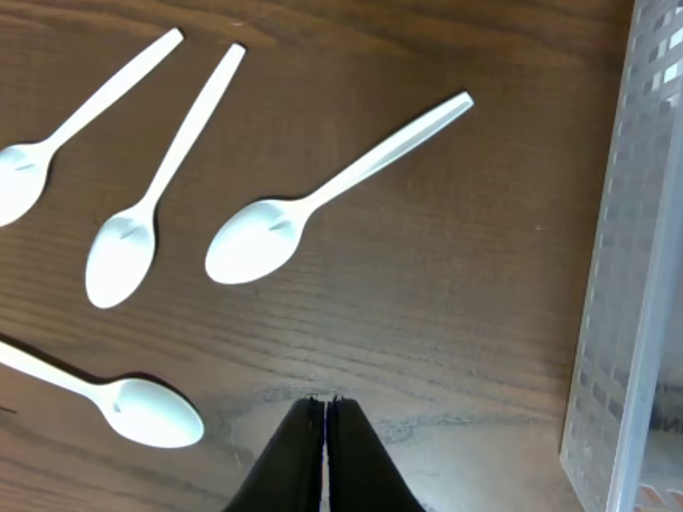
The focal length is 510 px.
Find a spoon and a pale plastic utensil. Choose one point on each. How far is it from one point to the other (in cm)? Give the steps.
Spoon: pixel (258, 238), depth ~ 27.8 cm
Pale plastic utensil: pixel (122, 252), depth ~ 28.9 cm
Difference in the image plane ~ 7.9 cm
Depth difference = 28.9 - 27.8 = 1.1 cm
Total distance = sqrt(difference in the image plane**2 + depth difference**2) = sqrt(7.9**2 + 1.1**2) = 8.0 cm
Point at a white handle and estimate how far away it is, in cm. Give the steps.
Pixel: (150, 56)
Edges: (49, 145), (179, 31)
Size in pixels = sqrt((179 - 49)**2 + (145 - 31)**2) = 173 px
True size ~ 10.1 cm
Distance from the camera = focal length * true size / size in pixels = 510 * 10.1 / 173 = 29.8 cm
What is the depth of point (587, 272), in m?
0.259
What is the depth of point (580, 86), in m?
0.255
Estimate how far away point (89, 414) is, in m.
0.299
